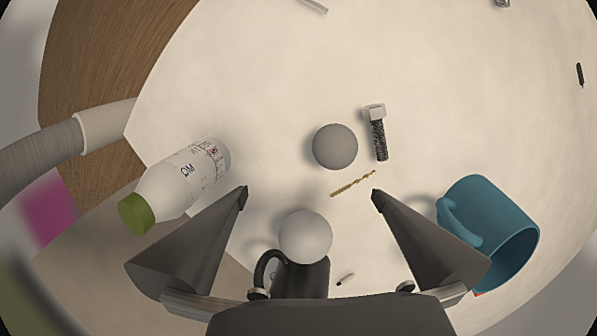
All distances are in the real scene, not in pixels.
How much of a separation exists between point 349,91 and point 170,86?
197 millimetres

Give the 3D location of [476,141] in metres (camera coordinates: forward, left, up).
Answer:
(0.163, -0.189, 0.028)

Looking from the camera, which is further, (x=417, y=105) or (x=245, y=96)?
(x=245, y=96)

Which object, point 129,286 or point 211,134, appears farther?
point 129,286

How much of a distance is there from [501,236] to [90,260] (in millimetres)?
611

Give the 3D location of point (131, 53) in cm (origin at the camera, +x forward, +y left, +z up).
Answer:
(108.5, 132.9, 90.7)

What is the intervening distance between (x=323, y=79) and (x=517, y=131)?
0.790 feet

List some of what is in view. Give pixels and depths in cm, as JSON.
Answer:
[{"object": "mug", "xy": [294, 277], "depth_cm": 20.3}, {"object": "bottle", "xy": [174, 185], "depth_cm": 13.4}, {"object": "bolt", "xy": [377, 128], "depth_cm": 16.7}, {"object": "ball", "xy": [335, 147], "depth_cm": 15.4}]

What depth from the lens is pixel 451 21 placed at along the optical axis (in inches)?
4.85

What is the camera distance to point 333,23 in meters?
0.150

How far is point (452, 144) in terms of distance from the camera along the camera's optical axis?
0.558 feet

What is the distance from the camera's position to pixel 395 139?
181 millimetres

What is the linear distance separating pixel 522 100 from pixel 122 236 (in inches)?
28.67

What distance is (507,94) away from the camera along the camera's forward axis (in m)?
0.133

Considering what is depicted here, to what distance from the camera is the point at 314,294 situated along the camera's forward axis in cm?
18.7

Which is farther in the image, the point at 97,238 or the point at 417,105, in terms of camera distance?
the point at 97,238

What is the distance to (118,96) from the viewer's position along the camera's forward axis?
124.9 centimetres

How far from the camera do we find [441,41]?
0.135 meters
